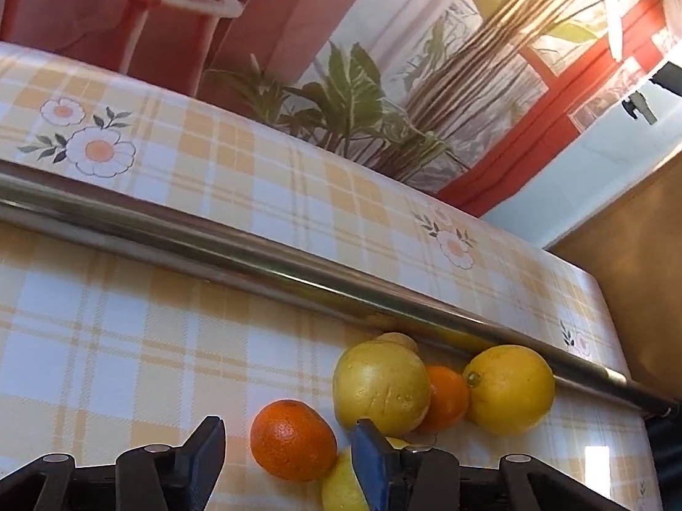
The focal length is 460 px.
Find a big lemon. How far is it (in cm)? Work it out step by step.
Location: (379, 379)
Endpoints: (332, 388), (429, 388)
Size in the image = 429 - 332 = 97 px
Real size: about 4.4 cm
Depth = focal length * real size / size in the image = 460 * 4.4 / 97 = 20.9 cm
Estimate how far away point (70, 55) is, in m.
0.495
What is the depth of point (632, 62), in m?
0.431
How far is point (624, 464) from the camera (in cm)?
34.9
